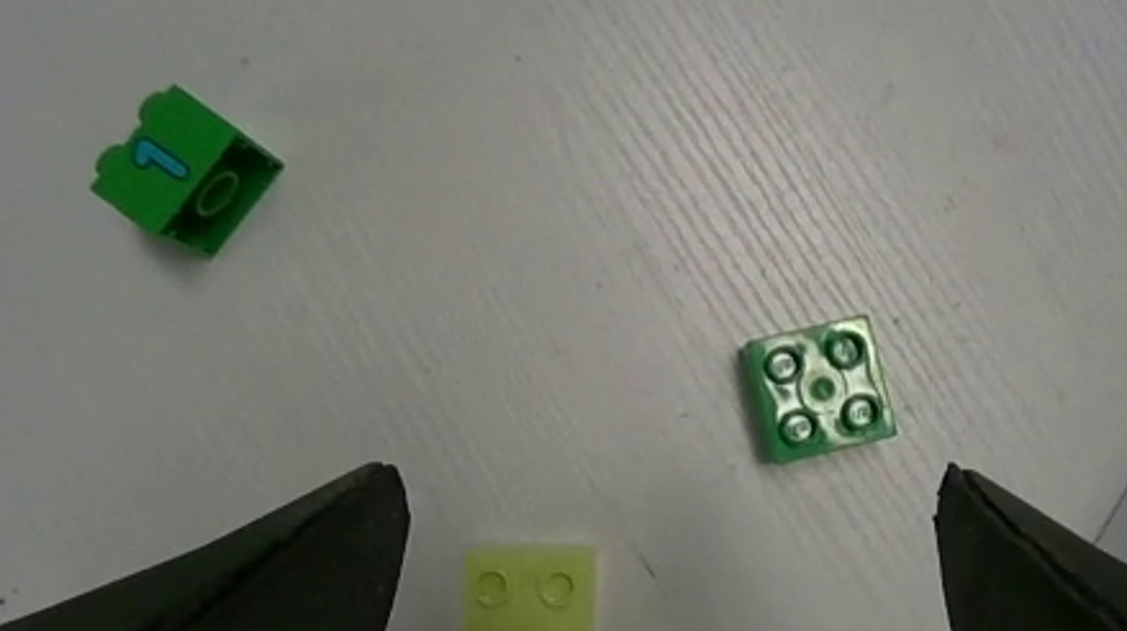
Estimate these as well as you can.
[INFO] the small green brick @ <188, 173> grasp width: 34 millimeters
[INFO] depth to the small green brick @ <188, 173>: 233 millimeters
